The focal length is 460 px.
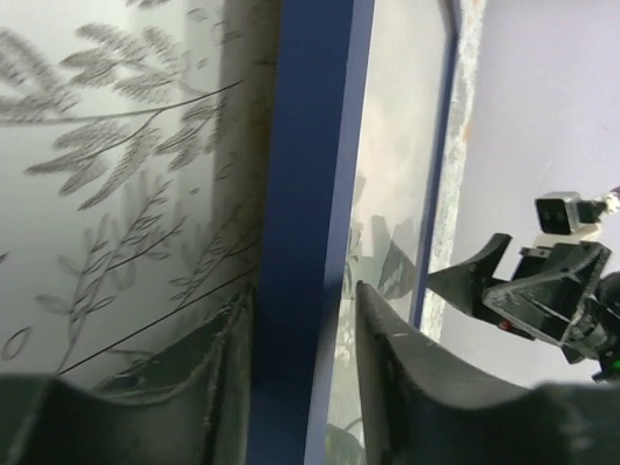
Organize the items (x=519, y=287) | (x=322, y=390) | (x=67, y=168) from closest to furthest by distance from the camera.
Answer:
(x=67, y=168)
(x=322, y=390)
(x=519, y=287)

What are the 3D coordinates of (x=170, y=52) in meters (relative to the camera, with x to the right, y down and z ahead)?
(-0.035, -0.045, 0.114)

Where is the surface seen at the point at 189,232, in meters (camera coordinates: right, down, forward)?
(-0.034, 0.000, 0.131)

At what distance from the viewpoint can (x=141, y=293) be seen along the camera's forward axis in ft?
0.383

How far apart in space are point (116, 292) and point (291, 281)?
47 mm

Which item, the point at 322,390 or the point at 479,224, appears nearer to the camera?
the point at 322,390

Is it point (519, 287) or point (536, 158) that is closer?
point (519, 287)

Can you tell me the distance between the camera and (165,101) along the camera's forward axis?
0.376 ft

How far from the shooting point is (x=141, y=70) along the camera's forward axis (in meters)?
0.106

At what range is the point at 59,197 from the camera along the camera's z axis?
0.091m

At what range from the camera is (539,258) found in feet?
1.557

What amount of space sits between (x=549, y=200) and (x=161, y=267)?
0.464 metres

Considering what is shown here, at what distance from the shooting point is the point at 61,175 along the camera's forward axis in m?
0.091

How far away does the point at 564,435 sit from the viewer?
0.110 ft

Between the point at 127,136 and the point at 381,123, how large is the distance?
0.167 meters

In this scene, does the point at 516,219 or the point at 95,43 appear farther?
the point at 516,219

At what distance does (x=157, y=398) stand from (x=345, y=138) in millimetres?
91

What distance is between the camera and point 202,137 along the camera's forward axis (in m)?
0.130

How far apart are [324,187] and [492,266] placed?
16.75 inches

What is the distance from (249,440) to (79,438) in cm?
11.0

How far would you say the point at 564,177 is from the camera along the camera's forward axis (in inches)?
30.86

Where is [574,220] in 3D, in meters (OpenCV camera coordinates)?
(0.271, -0.012, 0.464)

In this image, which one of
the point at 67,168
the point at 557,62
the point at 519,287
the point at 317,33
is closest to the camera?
the point at 67,168
